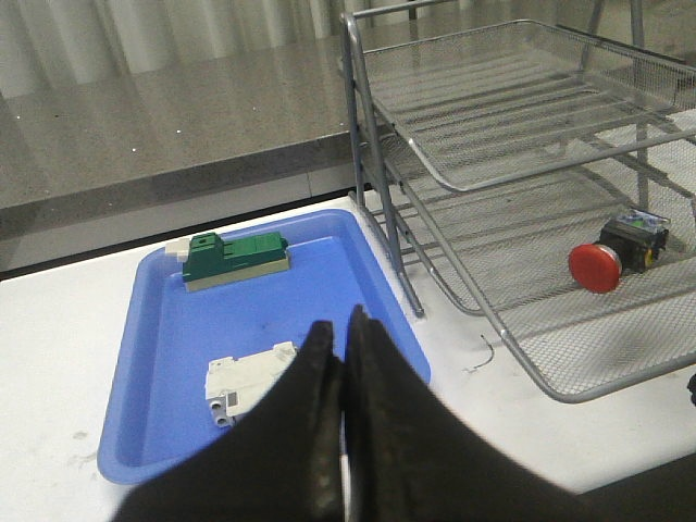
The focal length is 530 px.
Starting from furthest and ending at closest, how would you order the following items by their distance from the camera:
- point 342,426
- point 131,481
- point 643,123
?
1. point 643,123
2. point 131,481
3. point 342,426

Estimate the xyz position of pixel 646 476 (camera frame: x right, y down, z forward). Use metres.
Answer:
(0.199, 0.159, 0.362)

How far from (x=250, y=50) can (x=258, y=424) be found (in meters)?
1.22

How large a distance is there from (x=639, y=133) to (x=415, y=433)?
0.47 metres

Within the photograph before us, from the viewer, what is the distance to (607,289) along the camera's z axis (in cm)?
37.1

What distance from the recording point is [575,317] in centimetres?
48.9

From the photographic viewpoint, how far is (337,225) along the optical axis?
64.7cm

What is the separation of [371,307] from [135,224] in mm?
357

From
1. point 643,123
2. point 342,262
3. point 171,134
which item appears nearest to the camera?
point 643,123

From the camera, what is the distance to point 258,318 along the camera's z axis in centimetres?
54.7

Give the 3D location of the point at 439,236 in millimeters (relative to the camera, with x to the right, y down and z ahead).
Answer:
(73, -2, 426)

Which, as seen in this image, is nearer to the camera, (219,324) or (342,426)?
(342,426)

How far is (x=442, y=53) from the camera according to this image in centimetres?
67.9

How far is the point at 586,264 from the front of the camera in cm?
37.8

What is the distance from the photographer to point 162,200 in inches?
27.26

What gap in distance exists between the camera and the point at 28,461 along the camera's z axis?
439mm

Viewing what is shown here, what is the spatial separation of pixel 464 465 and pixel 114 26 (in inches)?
49.19

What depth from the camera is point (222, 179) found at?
0.70 meters

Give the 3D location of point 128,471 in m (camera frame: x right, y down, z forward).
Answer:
(-0.155, 0.164, 0.382)

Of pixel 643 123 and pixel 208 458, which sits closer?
pixel 208 458

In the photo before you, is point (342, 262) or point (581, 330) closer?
point (581, 330)

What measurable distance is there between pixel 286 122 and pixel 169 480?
2.426 ft
